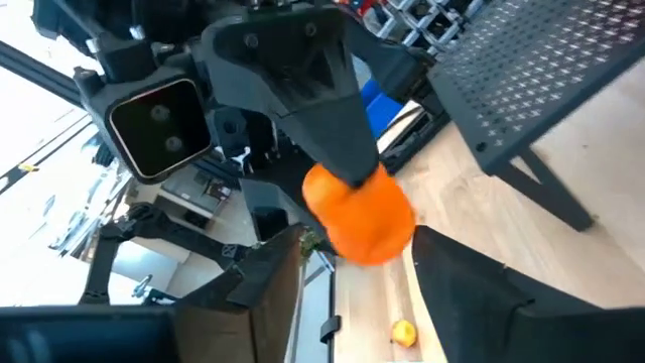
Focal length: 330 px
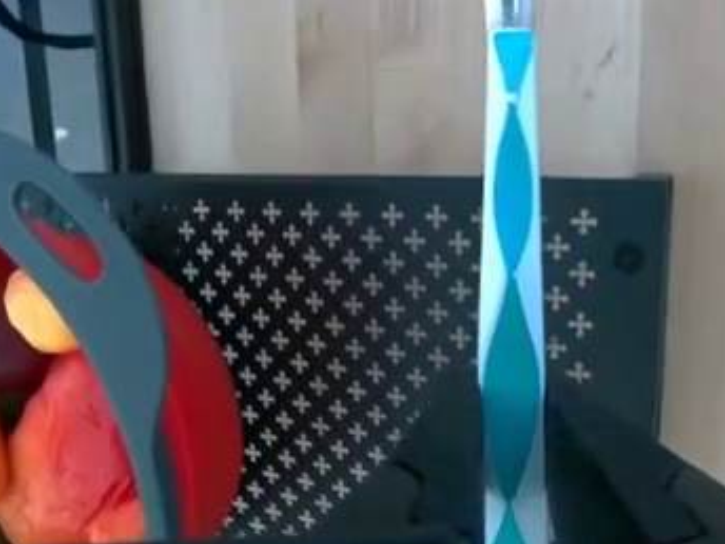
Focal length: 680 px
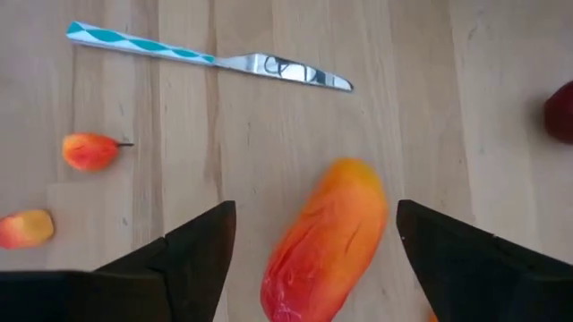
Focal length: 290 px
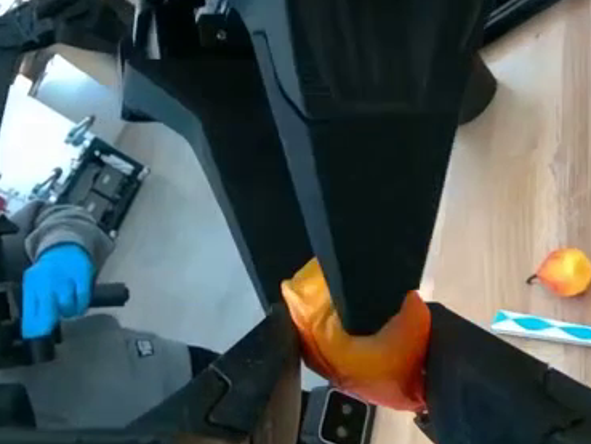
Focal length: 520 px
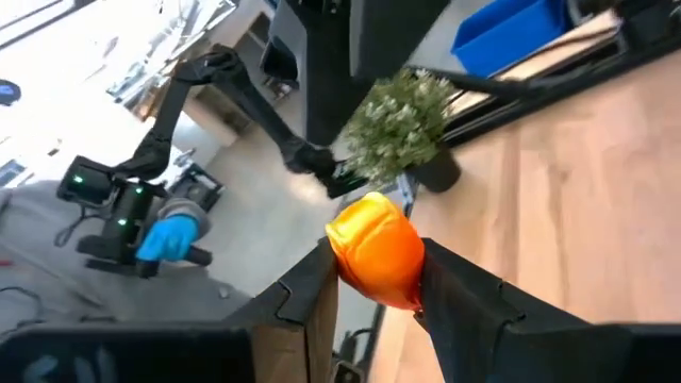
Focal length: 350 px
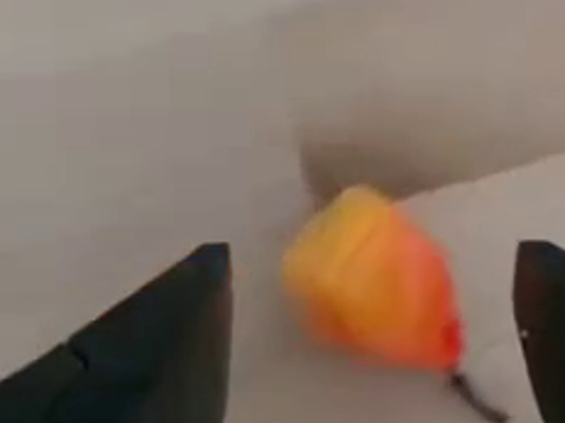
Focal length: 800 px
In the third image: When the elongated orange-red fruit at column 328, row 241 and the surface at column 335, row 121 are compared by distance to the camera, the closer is the elongated orange-red fruit at column 328, row 241.
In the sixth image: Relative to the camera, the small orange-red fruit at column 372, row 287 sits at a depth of fourteen centimetres.
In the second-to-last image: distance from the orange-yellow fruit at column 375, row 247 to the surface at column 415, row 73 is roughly forty-six centimetres
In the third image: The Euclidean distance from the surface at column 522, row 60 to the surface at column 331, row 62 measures fifteen centimetres.
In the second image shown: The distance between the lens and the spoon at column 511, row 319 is nine centimetres.
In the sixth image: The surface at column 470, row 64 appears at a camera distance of seventeen centimetres.
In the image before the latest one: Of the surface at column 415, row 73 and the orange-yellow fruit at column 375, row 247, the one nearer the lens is the orange-yellow fruit at column 375, row 247.
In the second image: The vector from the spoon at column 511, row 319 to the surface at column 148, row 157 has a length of forty centimetres.
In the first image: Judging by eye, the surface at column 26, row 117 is three hundred ten centimetres from the camera.
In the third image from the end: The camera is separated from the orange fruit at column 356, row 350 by nine centimetres.
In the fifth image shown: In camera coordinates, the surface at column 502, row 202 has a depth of forty-five centimetres.
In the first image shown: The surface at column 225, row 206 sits five hundred twenty-five centimetres from the camera.
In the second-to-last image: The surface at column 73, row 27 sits three hundred ninety-two centimetres from the camera.
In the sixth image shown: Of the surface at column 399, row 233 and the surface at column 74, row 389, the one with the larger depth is the surface at column 399, row 233.
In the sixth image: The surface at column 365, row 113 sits seventeen centimetres from the camera.
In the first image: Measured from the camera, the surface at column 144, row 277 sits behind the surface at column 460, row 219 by four hundred fifty-three centimetres.
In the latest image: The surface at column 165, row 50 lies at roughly seventeen centimetres from the camera.
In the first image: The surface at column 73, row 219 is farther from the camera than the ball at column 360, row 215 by four hundred thirteen centimetres.
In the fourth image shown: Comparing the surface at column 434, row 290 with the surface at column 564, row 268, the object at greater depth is the surface at column 434, row 290.
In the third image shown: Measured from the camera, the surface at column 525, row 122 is twenty-two centimetres away.
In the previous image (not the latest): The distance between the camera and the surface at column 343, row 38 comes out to sixteen centimetres.
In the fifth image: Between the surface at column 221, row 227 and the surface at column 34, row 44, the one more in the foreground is the surface at column 34, row 44.
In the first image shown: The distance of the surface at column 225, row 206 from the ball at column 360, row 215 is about five hundred forty-one centimetres.
